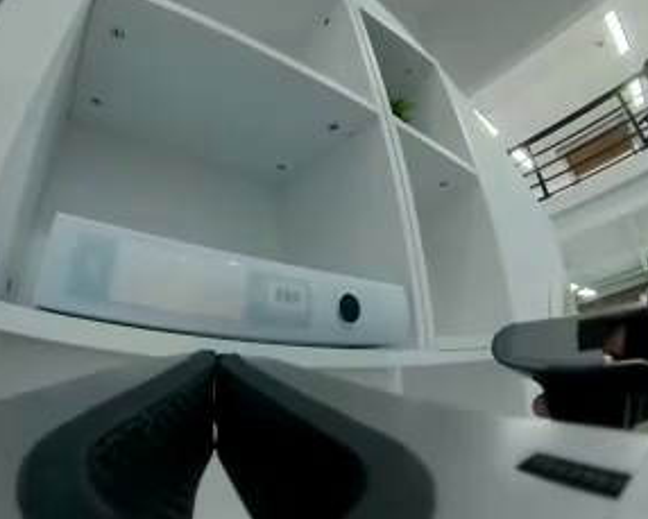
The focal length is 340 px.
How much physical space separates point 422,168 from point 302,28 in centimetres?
36.1

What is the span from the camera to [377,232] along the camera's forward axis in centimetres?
43.7

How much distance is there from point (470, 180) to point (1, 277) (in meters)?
0.713

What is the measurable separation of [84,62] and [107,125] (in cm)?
12.2

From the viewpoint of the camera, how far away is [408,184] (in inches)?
17.57

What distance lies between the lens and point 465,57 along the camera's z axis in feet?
13.230

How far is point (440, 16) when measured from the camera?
345.8 cm

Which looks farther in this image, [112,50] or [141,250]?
[112,50]

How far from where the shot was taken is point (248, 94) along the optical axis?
383 millimetres

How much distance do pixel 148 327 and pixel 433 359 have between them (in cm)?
29.8

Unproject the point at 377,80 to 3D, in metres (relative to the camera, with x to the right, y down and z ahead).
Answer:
(0.093, -0.263, 0.489)

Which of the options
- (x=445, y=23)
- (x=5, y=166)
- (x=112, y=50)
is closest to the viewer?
(x=5, y=166)

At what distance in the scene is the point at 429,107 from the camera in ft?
2.390

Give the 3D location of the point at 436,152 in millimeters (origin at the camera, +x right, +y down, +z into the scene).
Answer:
(188, -165, 557)

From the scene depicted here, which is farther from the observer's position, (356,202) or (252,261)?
(356,202)

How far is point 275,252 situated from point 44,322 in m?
0.433

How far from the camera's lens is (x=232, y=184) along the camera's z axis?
538mm

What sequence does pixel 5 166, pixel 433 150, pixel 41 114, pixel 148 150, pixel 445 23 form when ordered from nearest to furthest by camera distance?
1. pixel 5 166
2. pixel 41 114
3. pixel 148 150
4. pixel 433 150
5. pixel 445 23

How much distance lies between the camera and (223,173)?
1.740ft

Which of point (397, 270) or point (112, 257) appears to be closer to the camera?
point (112, 257)

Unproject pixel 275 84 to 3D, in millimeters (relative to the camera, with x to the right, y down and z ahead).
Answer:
(-49, -208, 376)

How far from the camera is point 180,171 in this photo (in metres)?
0.474

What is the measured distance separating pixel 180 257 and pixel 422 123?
68.7 centimetres
